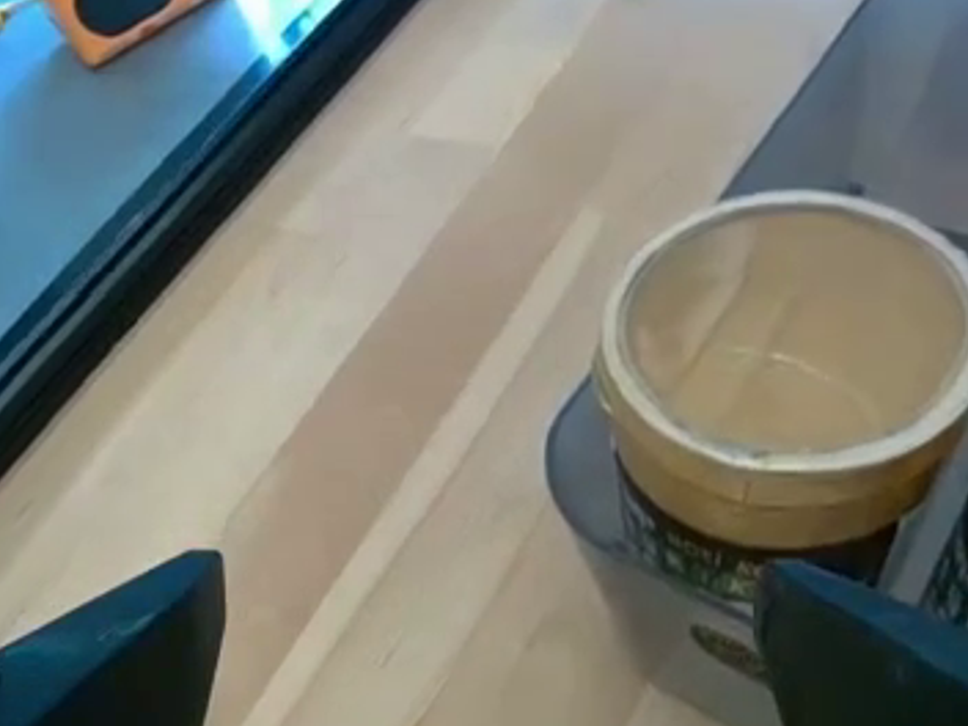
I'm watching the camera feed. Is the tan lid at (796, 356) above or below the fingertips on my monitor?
Above
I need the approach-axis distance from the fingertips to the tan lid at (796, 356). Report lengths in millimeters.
43 millimeters
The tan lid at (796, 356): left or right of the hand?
Right
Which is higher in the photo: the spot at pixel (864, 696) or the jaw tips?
The jaw tips
